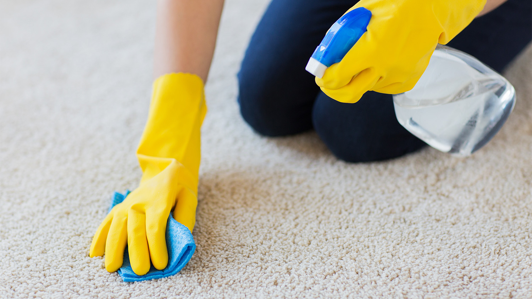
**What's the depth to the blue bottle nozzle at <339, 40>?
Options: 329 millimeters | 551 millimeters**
551 millimeters

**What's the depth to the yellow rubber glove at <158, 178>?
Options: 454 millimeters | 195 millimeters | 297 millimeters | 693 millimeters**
693 millimeters

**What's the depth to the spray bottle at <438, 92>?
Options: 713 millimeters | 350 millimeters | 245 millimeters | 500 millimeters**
713 millimeters

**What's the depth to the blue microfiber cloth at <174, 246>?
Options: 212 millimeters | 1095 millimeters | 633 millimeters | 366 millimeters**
633 millimeters

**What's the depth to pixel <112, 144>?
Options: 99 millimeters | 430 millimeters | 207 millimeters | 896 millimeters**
896 millimeters

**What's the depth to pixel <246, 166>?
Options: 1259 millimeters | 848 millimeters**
848 millimeters

